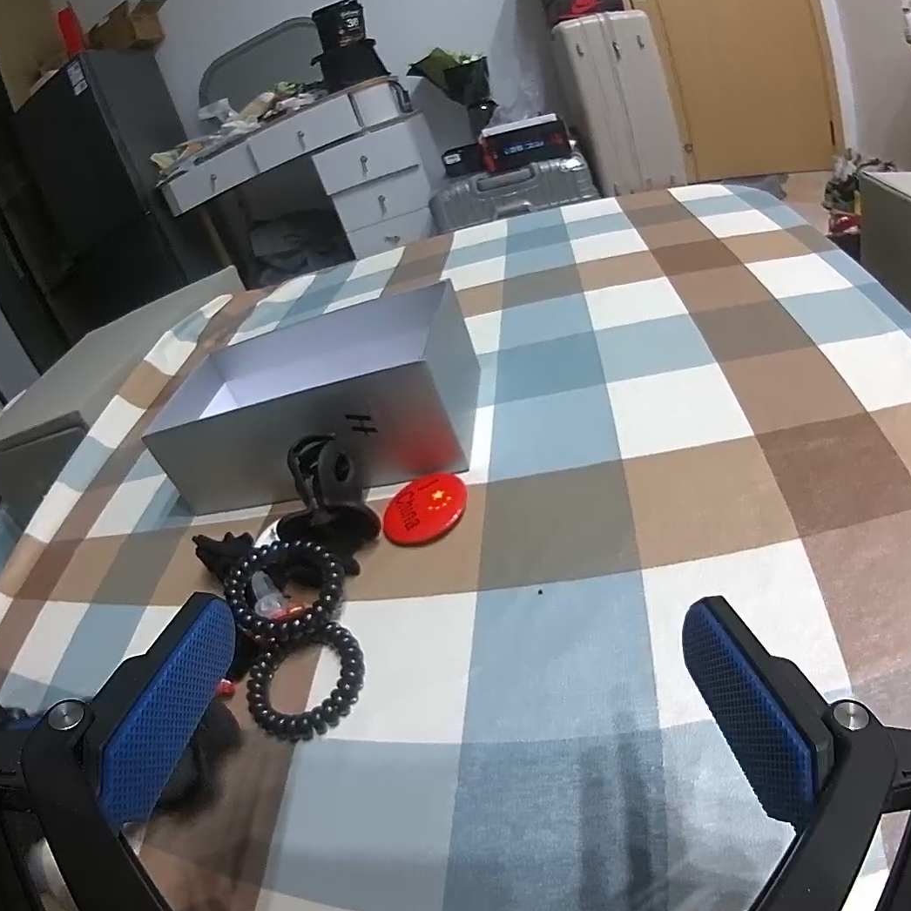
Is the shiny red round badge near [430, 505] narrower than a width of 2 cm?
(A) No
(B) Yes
A
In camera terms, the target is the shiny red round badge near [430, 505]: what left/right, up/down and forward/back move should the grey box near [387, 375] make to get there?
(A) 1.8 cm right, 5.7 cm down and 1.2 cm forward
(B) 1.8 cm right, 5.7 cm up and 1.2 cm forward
A
